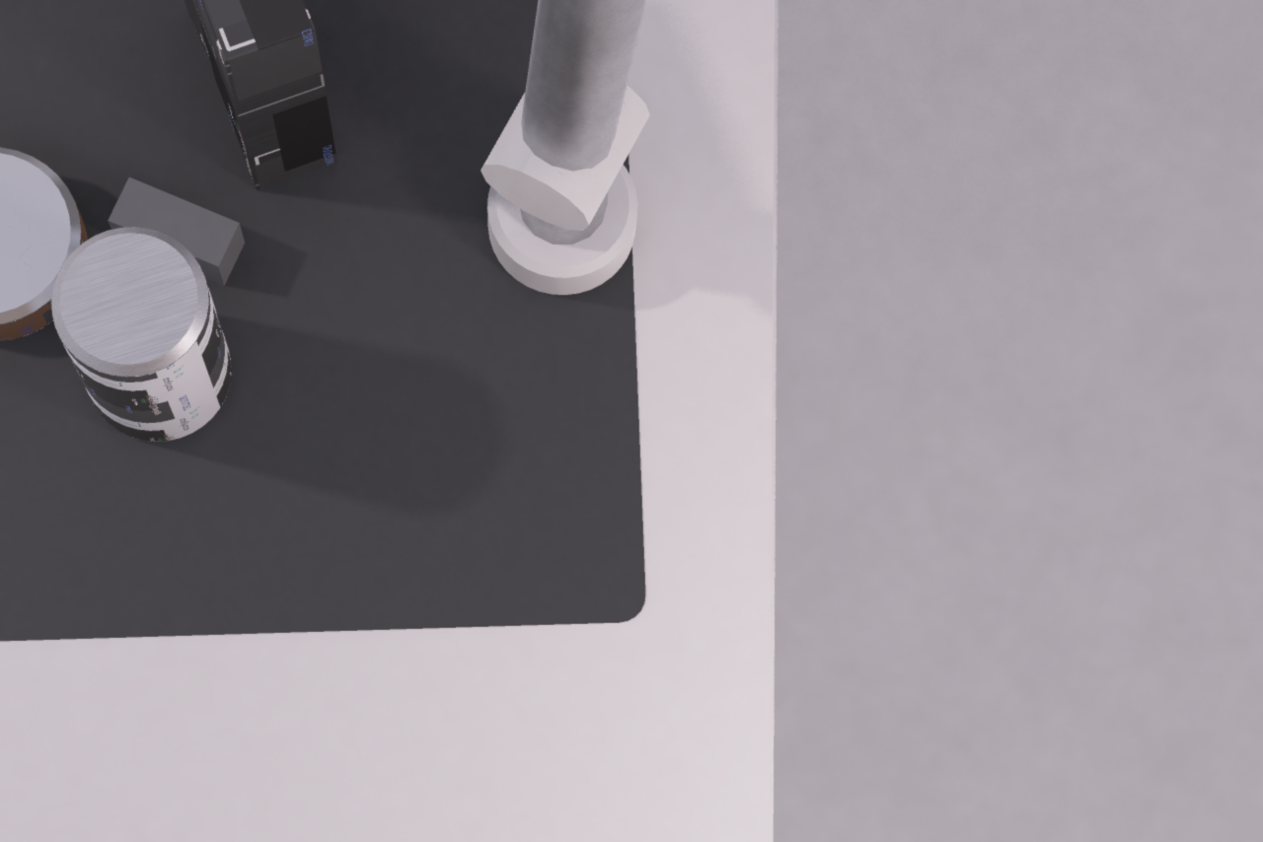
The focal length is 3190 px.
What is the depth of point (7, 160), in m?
1.451
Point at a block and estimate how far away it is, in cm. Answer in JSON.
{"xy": [184, 224], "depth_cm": 145.2}
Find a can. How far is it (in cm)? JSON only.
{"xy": [142, 333], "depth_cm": 134.3}
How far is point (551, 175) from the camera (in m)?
1.344
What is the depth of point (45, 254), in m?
1.441
